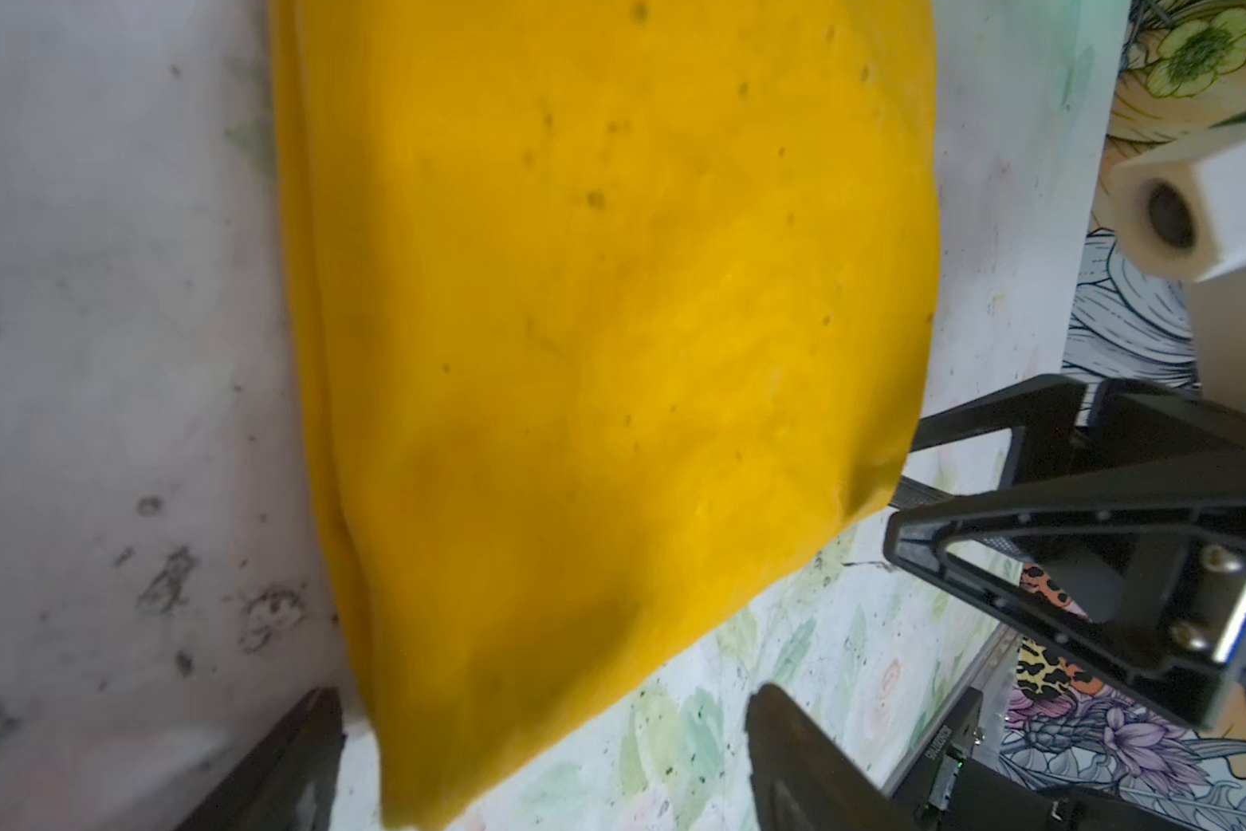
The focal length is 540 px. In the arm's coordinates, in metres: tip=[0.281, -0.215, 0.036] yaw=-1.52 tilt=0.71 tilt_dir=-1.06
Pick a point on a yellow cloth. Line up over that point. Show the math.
Yellow cloth: pixel (605, 162)
Going straight down, the gripper lands at: (530, 714)
Offset right in the picture ≈ 0.015 m
Offset up in the picture ≈ 0.089 m
Picture right, in the arm's axes = (cos(yaw), sin(yaw)) = (cos(-1.52), sin(-1.52)) = (0.051, -0.999)
Picture up, in the arm's axes = (-sin(yaw), cos(yaw)) = (0.999, 0.051)
Move = offset right × picture right + offset up × picture up = 0.015 × (0.051, -0.999) + 0.089 × (0.999, 0.051) = (0.090, -0.010) m
Goal = tip + move = (0.281, -0.215) + (0.090, -0.010) = (0.371, -0.225) m
Distance to move = √(0.090² + (-0.010)²) = 0.091 m
Lined up to begin with (within 0.02 m)? 0.091 ≥ 0.02, so no
